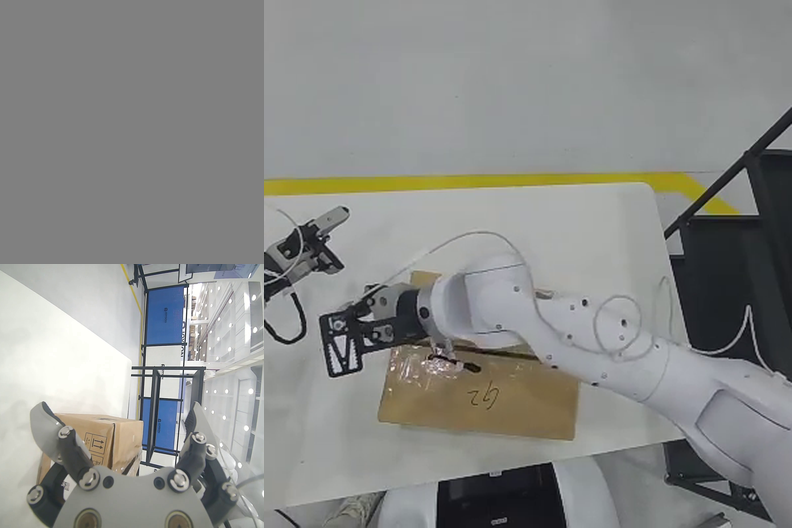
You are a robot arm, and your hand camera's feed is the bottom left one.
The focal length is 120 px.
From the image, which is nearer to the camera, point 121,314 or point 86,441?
point 86,441

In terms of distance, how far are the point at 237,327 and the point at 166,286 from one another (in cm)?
257.1

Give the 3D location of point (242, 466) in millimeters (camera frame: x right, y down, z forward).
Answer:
(3612, 2292, 3543)

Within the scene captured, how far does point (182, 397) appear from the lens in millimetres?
3079

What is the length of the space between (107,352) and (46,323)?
258 millimetres

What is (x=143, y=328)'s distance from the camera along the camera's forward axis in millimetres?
3233

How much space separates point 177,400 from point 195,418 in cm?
317.1

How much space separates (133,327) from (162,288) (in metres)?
1.512

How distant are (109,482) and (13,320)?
27.5 centimetres

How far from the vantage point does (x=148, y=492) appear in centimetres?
5.2

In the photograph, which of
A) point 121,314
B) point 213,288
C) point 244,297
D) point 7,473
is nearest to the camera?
point 7,473

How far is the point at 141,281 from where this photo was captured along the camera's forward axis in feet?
9.052

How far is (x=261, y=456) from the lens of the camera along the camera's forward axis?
3.042m

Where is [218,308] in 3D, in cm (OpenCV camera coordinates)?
(302.1, -308.1, 396.3)

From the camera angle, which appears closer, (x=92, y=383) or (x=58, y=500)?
(x=58, y=500)

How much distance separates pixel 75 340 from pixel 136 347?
2710 millimetres

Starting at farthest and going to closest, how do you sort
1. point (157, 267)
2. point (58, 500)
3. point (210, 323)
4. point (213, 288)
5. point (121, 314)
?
point (210, 323) → point (213, 288) → point (157, 267) → point (121, 314) → point (58, 500)

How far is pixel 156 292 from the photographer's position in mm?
2990

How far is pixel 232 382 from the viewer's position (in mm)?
4254

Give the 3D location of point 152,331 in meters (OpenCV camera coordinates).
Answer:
(0.540, -1.714, 3.164)

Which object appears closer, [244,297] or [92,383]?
[92,383]

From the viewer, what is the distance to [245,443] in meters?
3.600

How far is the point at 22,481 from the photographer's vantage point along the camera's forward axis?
210 millimetres
